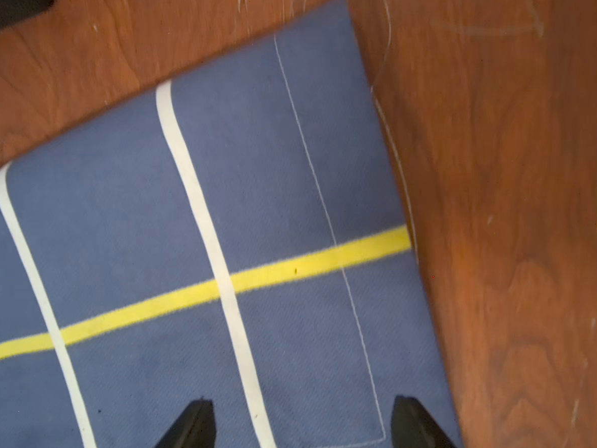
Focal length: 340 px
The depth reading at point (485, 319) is 14.3 centimeters.
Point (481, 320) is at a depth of 14.3 centimeters.
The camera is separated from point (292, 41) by 15.4 centimeters.
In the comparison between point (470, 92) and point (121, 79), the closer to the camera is point (470, 92).
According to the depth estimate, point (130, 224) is 18.5 centimeters from the camera.
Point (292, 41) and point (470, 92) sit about 7.9 centimeters from each other.
